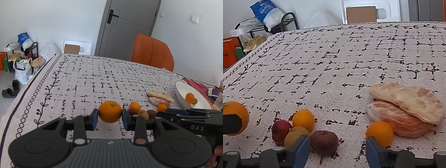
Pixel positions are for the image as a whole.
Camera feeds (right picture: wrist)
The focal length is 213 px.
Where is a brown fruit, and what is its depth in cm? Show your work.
Location: (324, 142)
Endpoints: (324, 131), (324, 155)
Span in pixels = 155 − 131 = 24 px
Actual span ≈ 2.2 cm
Depth = focal length × actual span / span in pixels = 213 × 2.2 / 24 = 19.5 cm
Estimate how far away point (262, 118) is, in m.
0.249
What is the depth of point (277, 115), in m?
0.248
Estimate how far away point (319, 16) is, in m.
1.609
